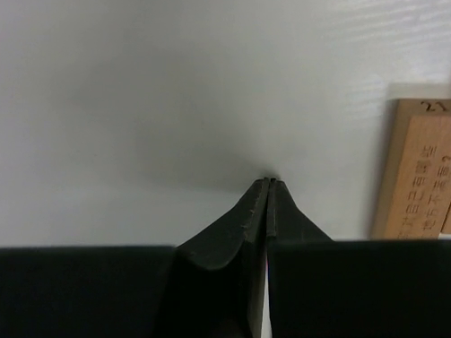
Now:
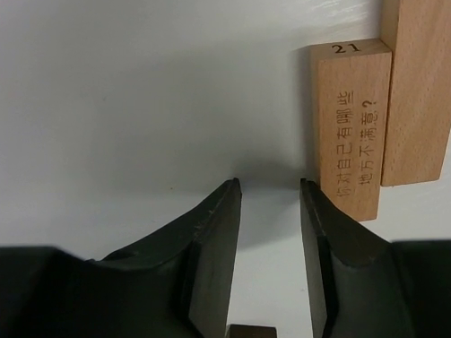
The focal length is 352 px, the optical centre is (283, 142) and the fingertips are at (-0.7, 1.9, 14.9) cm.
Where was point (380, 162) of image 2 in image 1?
[445, 212]
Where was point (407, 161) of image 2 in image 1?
out of view
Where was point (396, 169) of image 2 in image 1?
out of view
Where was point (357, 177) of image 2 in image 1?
[421, 222]
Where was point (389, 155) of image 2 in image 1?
out of view
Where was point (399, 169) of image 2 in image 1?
out of view
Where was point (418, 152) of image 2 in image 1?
out of view
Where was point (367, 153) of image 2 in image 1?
[435, 202]
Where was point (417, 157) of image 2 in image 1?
out of view
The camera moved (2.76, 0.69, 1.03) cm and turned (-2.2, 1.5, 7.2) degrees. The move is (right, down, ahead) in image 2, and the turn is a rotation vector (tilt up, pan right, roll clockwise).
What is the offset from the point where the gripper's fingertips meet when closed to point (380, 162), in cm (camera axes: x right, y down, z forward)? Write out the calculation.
In image 1: (445, 212)
Lens distortion: small
Without the rotation = (445, 212) rotated by (2.2, -1.5, -7.2) degrees = (440, 177)
Disparity in x = 440 - 380 = 60 px
Pixels from centre = 440 - 283 = 157 px
Depth = (focal length · move right - pixels from centre · move ahead) / disparity = (352 · 2.76 - 157 · 1.03) / 60 = (971.52 - 161.71) / 60 = 809.81 / 60 = 13.5 cm
Right of the camera = (x - centre x) · depth / focal length = (380 - 283) · 13.5 / 352 = 3.7 cm
Down from the camera = (y - centre y) · depth / focal length = (162 - 142) · 13.5 / 352 = 0.8 cm
From the fingertips = (right, down, depth) - fingertips = (3.7, 0.8, 13.5) - (-0.7, 1.9, 14.9) = (4.4, -1.1, -1.4) cm
Would closing now pinch that exact spot? maybe
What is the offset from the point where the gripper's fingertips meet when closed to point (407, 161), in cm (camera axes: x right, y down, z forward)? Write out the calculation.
In image 1: out of view, so can't triangulate
Estimated depth ≈ 13.4 cm
Right of the camera = (x - centre x) · depth / focal length = (407 - 283) · 13.4 / 352 = 4.7 cm
Down from the camera = (y - centre y) · depth / focal length = (161 - 142) · 13.4 / 352 = 0.7 cm
From the fingertips = (right, down, depth) - fingertips = (4.7, 0.7, 13.4) - (-0.7, 1.9, 14.9) = (5.4, -1.2, -1.5) cm
Would closing now pinch that exact spot? no
